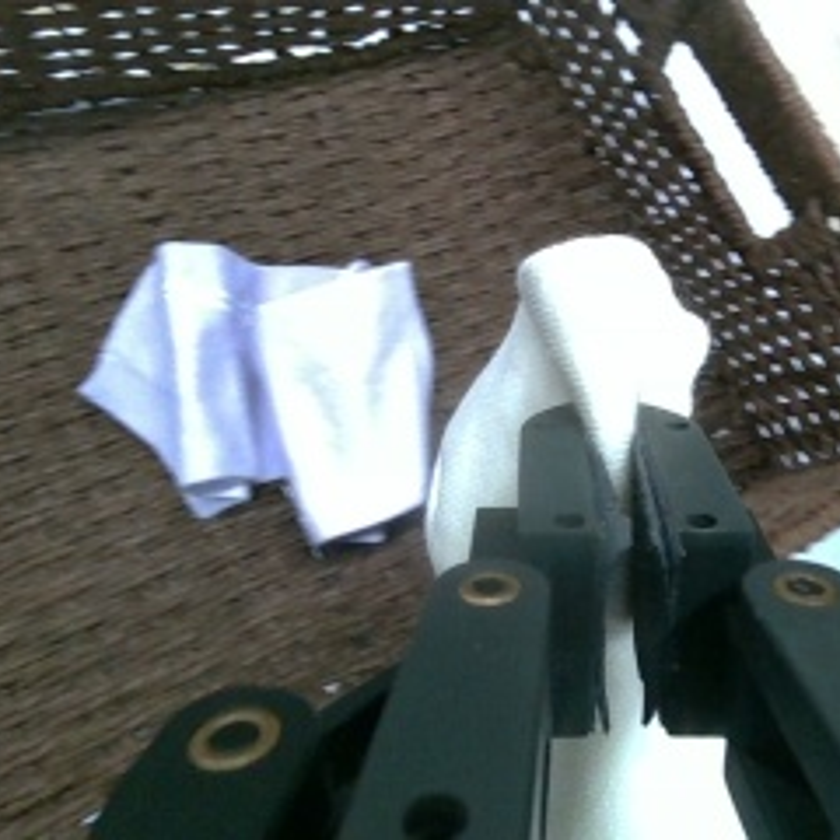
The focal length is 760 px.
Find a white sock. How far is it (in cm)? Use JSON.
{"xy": [586, 334], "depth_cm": 12.3}
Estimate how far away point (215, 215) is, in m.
0.29
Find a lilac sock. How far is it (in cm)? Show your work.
Location: (264, 393)
Opposite edges: (86, 378), (424, 412)
Size in pixels = √((424 − 86)² + (412 − 378)²) = 340 px
Actual size ≈ 11.7 cm
Distance from the camera = focal length × actual size / size in pixels = 760 × 11.7 / 340 = 26.2 cm
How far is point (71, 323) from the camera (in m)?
0.27
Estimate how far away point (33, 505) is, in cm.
25.2
